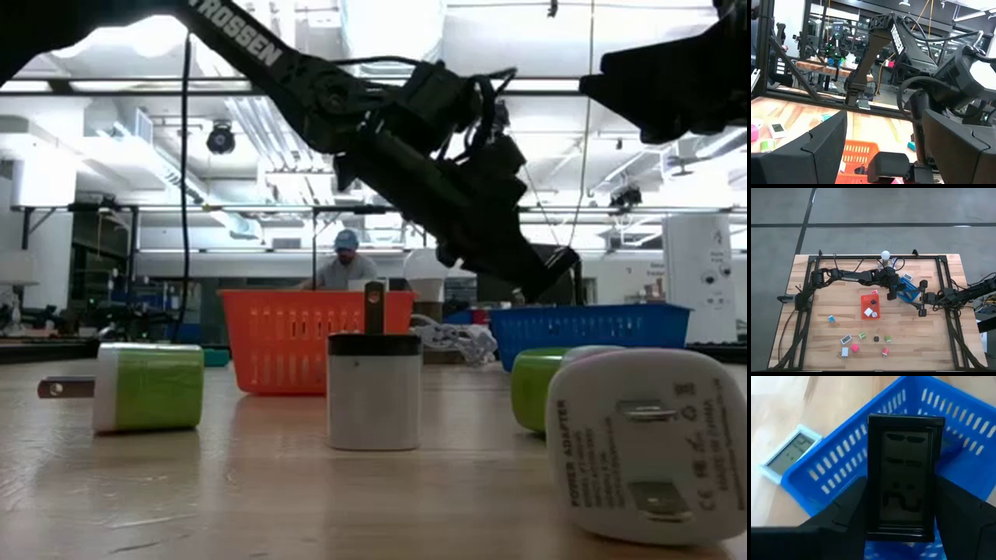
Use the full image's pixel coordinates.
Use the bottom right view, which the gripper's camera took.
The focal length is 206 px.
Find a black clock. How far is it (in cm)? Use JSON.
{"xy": [905, 486], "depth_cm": 9.0}
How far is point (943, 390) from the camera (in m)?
0.182
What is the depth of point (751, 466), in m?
0.211
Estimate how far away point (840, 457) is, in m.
0.169
